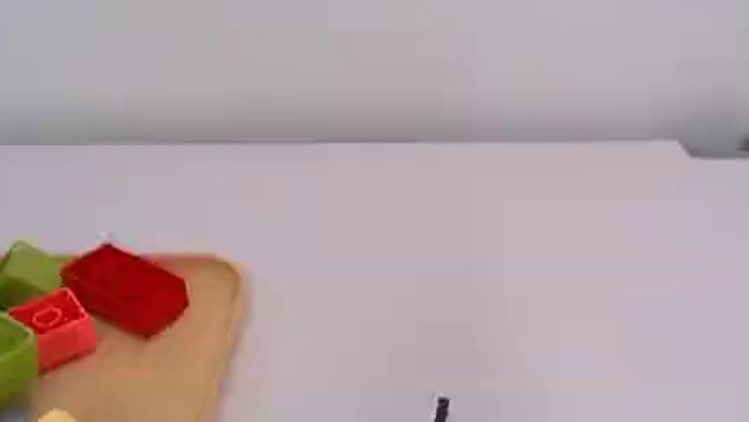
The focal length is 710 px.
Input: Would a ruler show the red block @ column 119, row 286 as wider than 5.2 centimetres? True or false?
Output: False.
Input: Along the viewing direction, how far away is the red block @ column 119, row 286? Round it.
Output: I'd say 38 centimetres.
